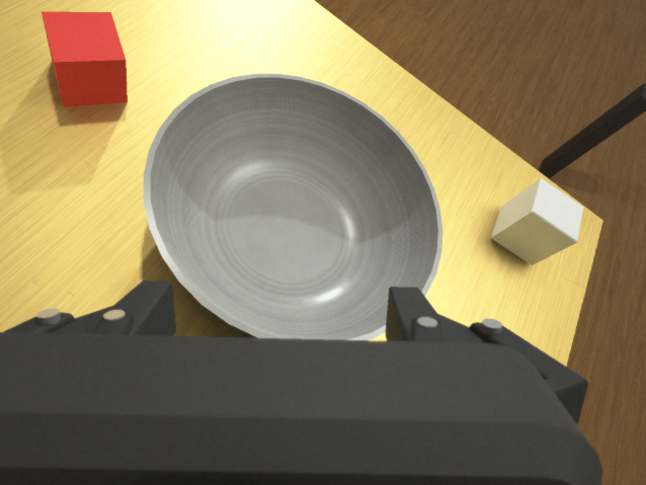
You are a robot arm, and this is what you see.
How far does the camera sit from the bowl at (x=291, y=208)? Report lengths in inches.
11.1 inches.

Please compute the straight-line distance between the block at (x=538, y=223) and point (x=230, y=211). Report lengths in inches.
7.8 inches.

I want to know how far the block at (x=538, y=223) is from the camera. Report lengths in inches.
11.9 inches.

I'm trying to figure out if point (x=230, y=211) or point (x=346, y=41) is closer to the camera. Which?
Point (x=230, y=211).

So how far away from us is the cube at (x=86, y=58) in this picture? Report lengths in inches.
9.5 inches.

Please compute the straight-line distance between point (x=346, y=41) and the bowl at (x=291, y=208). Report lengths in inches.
6.7 inches.

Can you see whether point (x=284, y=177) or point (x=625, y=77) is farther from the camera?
Point (x=625, y=77).

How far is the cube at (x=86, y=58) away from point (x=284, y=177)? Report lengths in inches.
4.9 inches.

